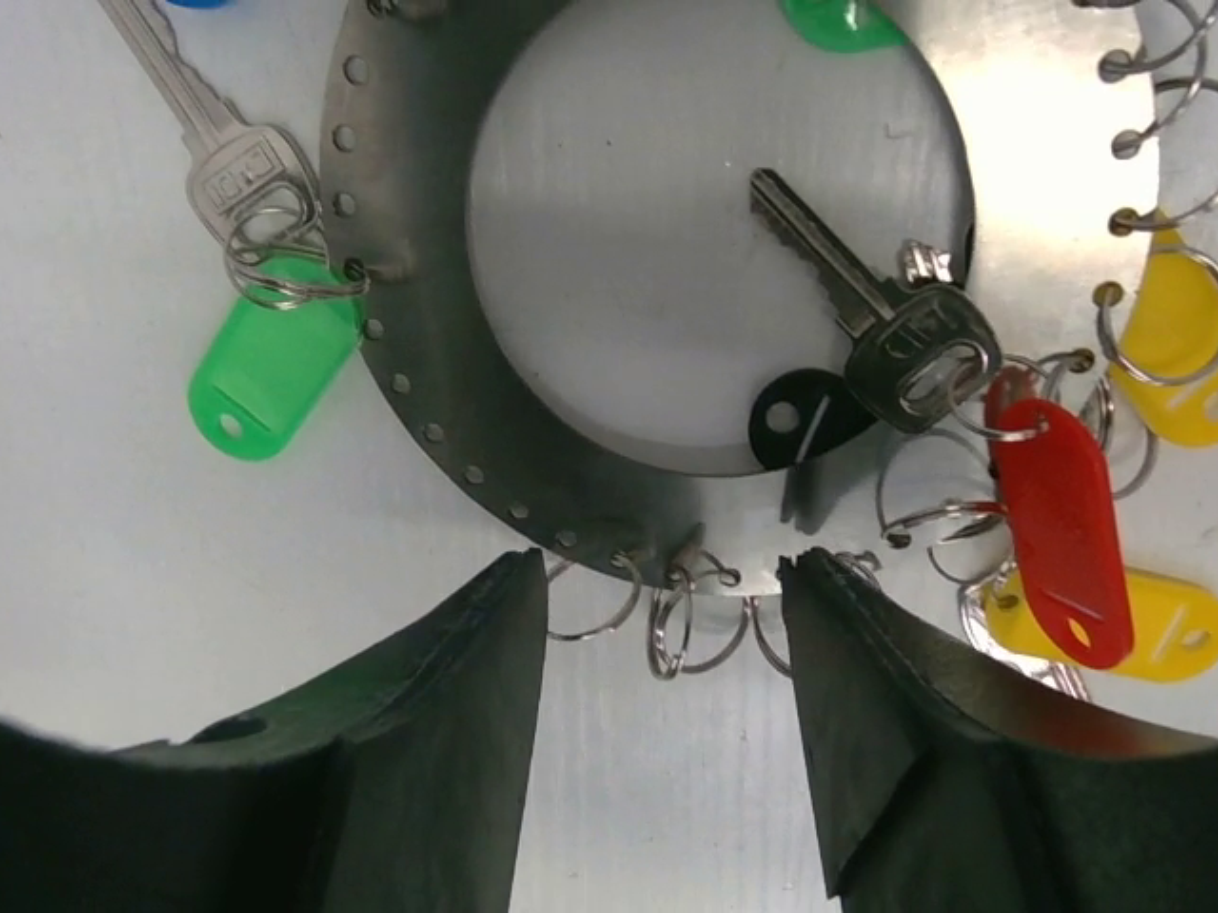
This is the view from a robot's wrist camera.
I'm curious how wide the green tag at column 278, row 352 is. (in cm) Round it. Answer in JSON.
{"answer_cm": 2}

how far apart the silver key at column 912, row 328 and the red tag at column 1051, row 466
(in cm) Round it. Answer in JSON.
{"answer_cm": 3}

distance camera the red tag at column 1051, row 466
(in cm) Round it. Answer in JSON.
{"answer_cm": 14}

